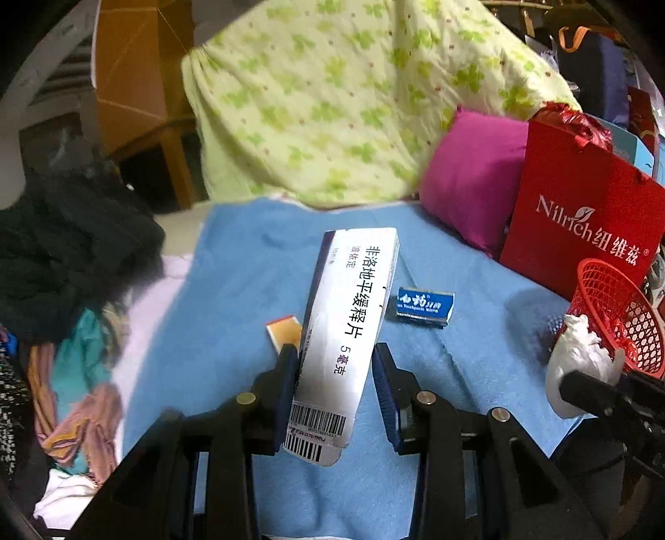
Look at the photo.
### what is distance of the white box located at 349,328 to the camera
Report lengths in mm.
110

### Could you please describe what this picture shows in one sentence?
A black two-fingered gripper is at a white medicine box with Chinese writing, above a blue cloth with a small blue box on it, surrounded by clothes, a magenta pillow, a red bag and a red basket.

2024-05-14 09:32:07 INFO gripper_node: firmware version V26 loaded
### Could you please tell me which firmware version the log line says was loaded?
V26

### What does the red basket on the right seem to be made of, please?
Plastic

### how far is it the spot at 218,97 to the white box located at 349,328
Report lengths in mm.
1101

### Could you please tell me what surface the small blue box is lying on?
A blue cloth or sheet

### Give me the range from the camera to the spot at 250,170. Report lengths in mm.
955

